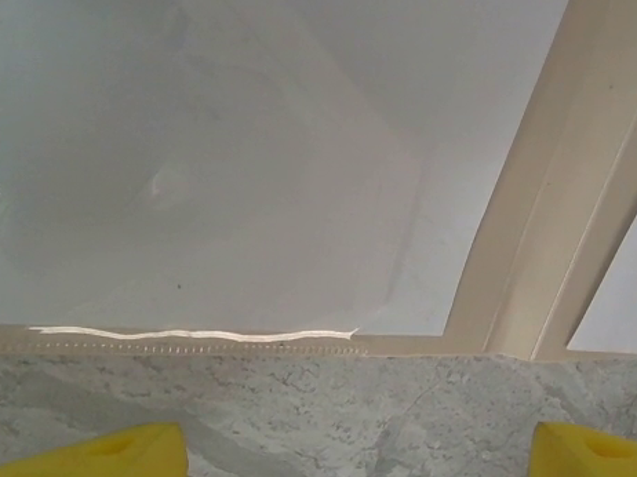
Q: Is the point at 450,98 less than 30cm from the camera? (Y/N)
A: Y
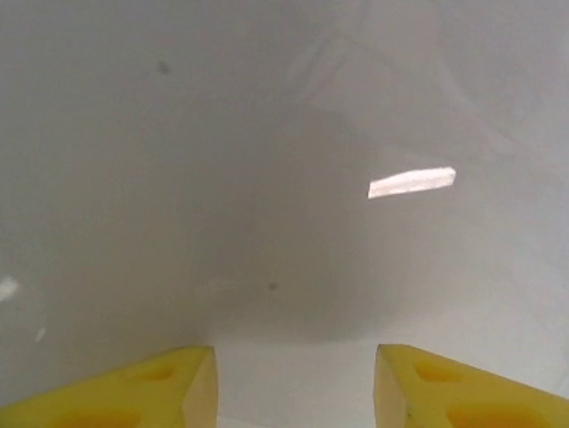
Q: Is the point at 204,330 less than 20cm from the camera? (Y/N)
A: Y
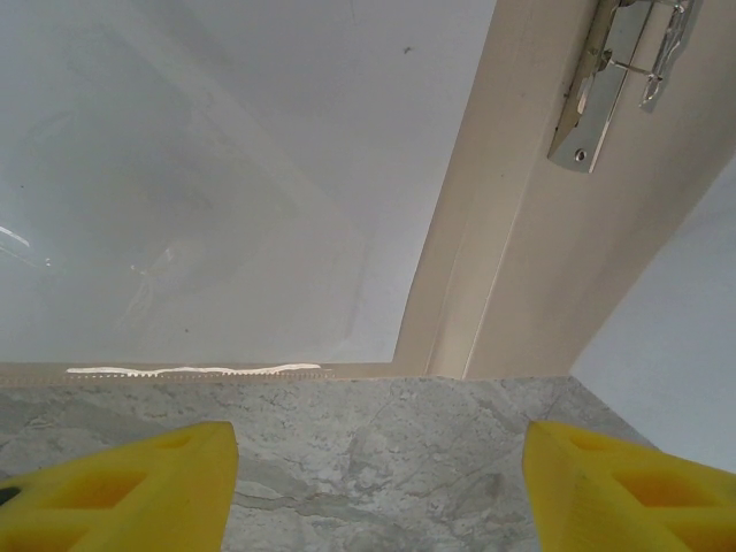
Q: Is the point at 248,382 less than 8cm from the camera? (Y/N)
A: N
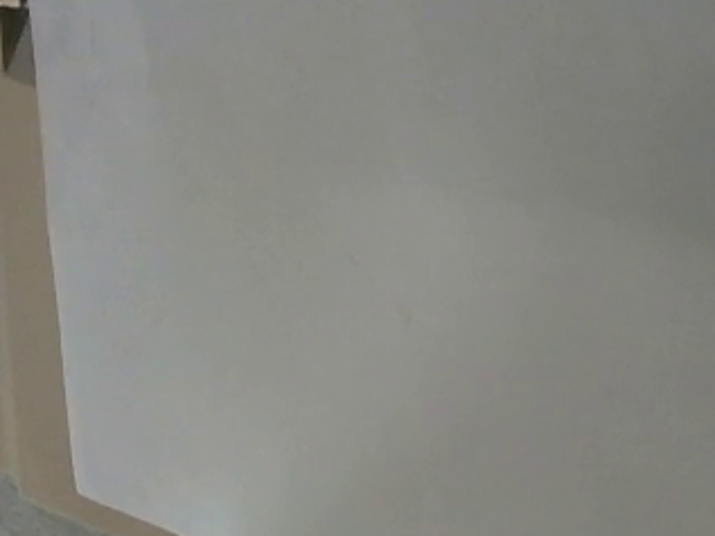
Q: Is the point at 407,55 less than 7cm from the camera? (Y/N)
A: N
